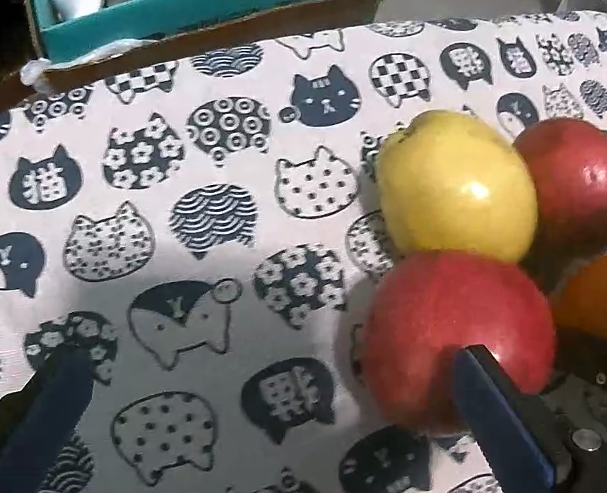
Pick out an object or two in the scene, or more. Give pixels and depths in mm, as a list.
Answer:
- table (201, 139): 202 mm

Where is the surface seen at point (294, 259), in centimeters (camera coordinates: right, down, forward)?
(-0.4, 0.6, 19.7)

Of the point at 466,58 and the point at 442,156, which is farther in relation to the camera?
the point at 466,58

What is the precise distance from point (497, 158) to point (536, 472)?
0.128 m

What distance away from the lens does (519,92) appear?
257mm

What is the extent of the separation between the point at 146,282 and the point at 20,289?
0.193 ft

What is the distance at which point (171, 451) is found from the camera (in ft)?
0.492

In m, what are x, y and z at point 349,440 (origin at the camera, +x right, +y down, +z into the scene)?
(0.020, 0.081, 0.167)

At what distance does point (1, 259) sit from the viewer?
0.163 m

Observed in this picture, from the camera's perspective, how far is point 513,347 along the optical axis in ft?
0.414

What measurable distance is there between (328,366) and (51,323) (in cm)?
11.9

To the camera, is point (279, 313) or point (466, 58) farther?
point (466, 58)

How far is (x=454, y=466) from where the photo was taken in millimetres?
166

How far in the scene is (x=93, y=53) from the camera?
0.296 meters

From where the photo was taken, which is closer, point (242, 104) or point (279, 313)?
point (279, 313)

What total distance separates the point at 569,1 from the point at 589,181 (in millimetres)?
1122

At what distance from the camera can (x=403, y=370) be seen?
0.130 meters

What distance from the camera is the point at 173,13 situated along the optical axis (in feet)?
1.002
